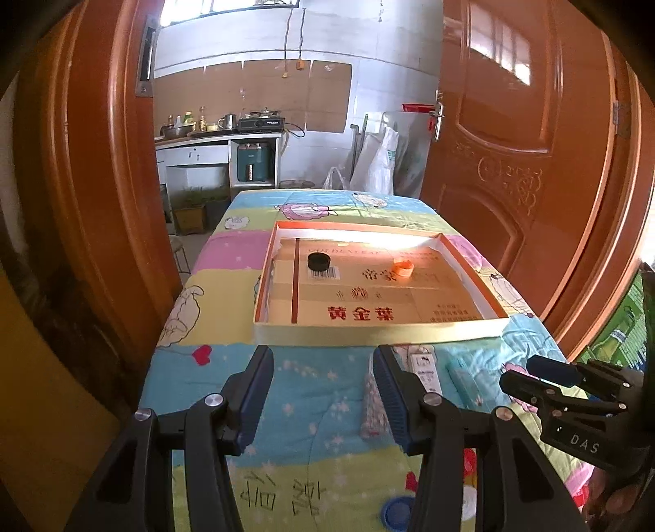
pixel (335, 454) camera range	16 cm
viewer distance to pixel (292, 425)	18 cm
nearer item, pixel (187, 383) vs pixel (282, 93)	pixel (187, 383)
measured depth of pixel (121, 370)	16 cm
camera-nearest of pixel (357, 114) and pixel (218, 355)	pixel (218, 355)
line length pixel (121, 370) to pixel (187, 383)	7 cm
